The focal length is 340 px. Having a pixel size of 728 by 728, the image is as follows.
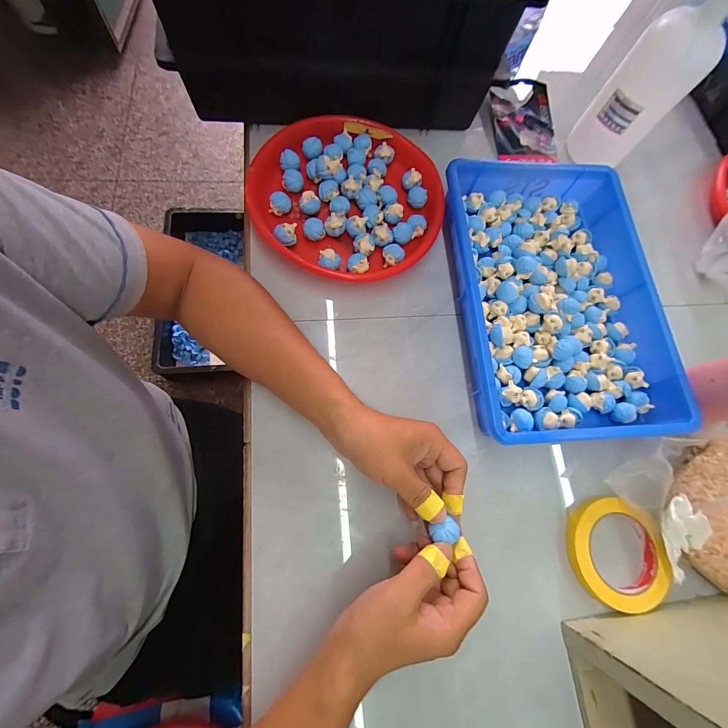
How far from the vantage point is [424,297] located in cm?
44.5

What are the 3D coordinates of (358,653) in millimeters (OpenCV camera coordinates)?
(-4, 221, 257)

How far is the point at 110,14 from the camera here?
52.91 inches

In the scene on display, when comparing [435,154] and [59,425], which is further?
[435,154]

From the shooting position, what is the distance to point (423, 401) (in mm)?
410

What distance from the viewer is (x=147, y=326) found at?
1.114 meters

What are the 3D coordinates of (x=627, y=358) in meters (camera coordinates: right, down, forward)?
(0.337, -0.007, 0.431)

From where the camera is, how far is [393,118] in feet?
1.612

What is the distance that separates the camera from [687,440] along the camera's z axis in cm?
38.1

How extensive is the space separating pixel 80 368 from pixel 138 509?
15.8cm

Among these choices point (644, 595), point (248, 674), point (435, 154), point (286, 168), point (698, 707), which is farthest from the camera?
point (435, 154)

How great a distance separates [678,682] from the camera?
0.251m

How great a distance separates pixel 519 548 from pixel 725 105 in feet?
2.608

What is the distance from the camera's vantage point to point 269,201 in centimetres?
43.7

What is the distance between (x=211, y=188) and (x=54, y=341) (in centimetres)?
126.9

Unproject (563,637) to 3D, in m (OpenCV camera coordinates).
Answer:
(0.205, 0.280, 0.346)

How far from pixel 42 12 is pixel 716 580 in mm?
2336

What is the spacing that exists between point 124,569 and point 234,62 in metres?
0.572

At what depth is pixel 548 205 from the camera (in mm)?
485

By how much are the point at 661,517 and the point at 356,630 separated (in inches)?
13.25

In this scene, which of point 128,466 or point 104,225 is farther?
point 128,466

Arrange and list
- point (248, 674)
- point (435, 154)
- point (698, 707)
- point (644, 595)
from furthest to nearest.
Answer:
1. point (435, 154)
2. point (644, 595)
3. point (248, 674)
4. point (698, 707)

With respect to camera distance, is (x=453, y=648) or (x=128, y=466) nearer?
(x=453, y=648)
